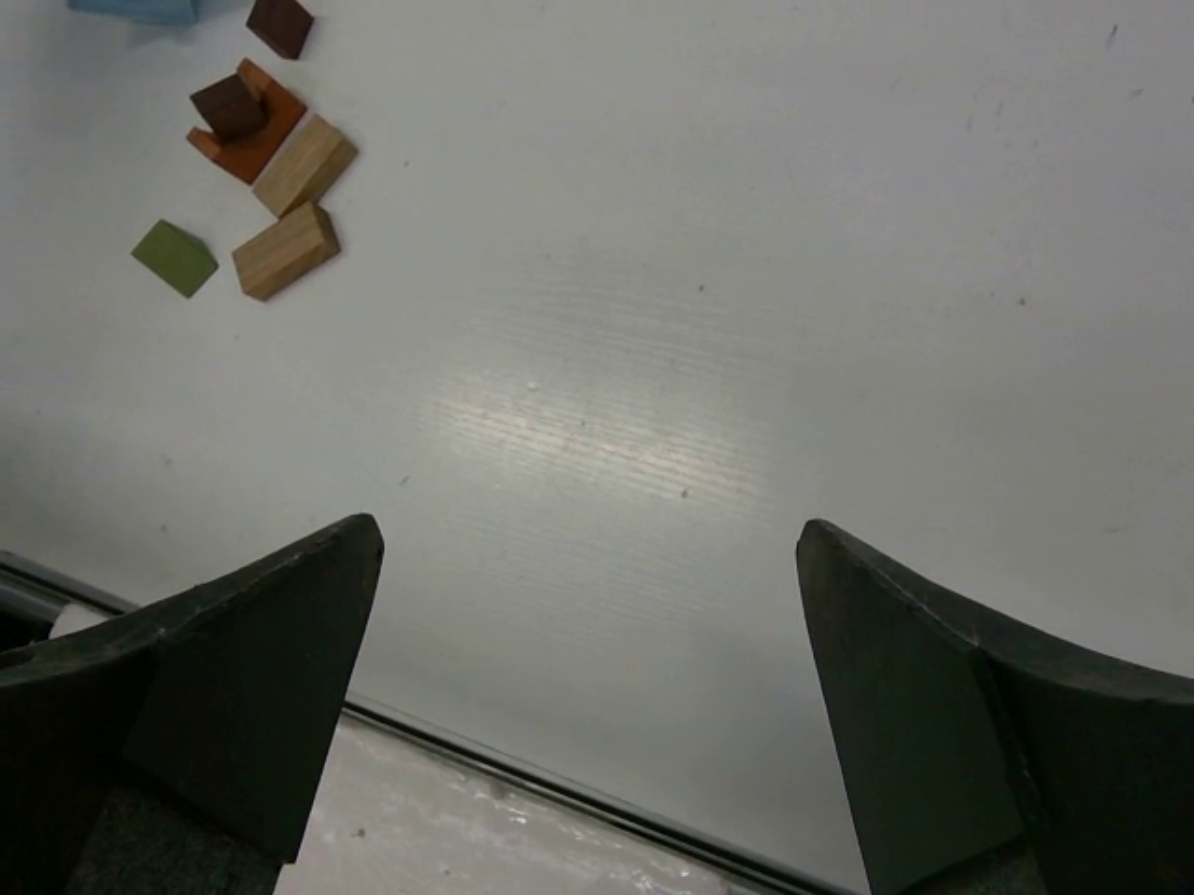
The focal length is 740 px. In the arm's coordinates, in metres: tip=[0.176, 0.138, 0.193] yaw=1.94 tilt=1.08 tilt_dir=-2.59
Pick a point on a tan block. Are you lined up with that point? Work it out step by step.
Tan block: pixel (284, 252)
Spot straight below the gripper: (738, 558)
Gap right in the image ≈ -0.245 m
Gap up in the image ≈ 0.169 m
Image right, in the arm's axes = (cos(yaw), sin(yaw)) = (cos(1.94), sin(1.94)) = (-0.361, 0.933)
Image up, in the arm's axes = (-sin(yaw), cos(yaw)) = (-0.933, -0.361)
Move = gap right × image right + gap up × image up = -0.245 × (-0.361, 0.933) + 0.169 × (-0.933, -0.361) = (-0.069, -0.290) m
Target = tip + move = (0.176, 0.138) + (-0.069, -0.290) = (0.107, -0.152) m
Length of the move = √((-0.069)² + (-0.290)²) = 0.298 m
Lined up (within 0.02 m)? 0.298 ≥ 0.02, so no
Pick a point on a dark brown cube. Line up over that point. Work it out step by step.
Dark brown cube: pixel (230, 107)
Spot straight below the gripper: (738, 558)
Gap right in the image ≈ -0.269 m
Gap up in the image ≈ 0.248 m
Image right, in the arm's axes = (cos(yaw), sin(yaw)) = (cos(1.94), sin(1.94)) = (-0.361, 0.933)
Image up, in the arm's axes = (-sin(yaw), cos(yaw)) = (-0.933, -0.361)
Move = gap right × image right + gap up × image up = -0.269 × (-0.361, 0.933) + 0.248 × (-0.933, -0.361) = (-0.134, -0.341) m
Target = tip + move = (0.176, 0.138) + (-0.134, -0.341) = (0.042, -0.203) m
Length of the move = √((-0.134)² + (-0.341)²) = 0.366 m
Already lined up (within 0.02 m)? 0.366 ≥ 0.02, so no
